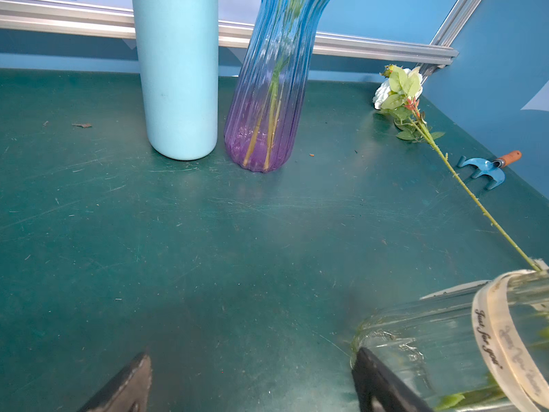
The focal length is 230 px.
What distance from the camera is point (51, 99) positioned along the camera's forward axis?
1.019 ft

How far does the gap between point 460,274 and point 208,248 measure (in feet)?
1.09

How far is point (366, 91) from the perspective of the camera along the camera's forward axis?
0.60 meters

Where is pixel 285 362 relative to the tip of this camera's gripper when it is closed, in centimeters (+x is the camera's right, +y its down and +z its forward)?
(1.9, 7.7, 11.2)

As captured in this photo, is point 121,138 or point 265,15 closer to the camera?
point 265,15

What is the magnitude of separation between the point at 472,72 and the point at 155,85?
72.7 centimetres

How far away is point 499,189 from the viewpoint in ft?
1.62

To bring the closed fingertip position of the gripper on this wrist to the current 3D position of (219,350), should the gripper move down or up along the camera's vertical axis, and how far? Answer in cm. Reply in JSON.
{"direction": "down", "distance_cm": 6.4}

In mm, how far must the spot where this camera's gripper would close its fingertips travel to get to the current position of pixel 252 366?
128

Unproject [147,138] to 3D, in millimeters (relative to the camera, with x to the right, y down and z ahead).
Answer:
(-182, -89, 315)

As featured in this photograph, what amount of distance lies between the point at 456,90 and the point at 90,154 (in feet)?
2.67

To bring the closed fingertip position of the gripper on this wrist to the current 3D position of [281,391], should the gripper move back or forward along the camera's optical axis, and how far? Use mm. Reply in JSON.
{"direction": "forward", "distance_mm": 98}

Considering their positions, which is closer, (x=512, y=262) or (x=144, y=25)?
(x=144, y=25)

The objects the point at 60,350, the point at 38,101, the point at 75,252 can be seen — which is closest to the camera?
the point at 60,350

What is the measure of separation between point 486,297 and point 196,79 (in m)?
0.29

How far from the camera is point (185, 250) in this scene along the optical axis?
0.777 feet

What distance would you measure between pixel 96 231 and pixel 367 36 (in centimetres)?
66.4

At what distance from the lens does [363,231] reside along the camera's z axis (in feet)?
1.07

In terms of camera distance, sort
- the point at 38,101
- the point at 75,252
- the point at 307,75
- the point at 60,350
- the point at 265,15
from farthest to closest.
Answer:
1. the point at 38,101
2. the point at 307,75
3. the point at 265,15
4. the point at 75,252
5. the point at 60,350

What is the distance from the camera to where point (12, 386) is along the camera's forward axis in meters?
0.14

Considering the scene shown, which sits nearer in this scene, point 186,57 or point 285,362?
point 285,362

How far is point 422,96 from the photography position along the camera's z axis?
2.306 ft

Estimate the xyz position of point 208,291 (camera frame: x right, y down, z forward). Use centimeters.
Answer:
(-6.7, 8.0, 21.9)

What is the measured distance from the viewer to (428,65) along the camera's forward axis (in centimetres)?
66.8

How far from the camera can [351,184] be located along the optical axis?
380mm

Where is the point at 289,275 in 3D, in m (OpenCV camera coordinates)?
(0.016, 0.073, 0.256)

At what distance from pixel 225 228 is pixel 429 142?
1.511 feet
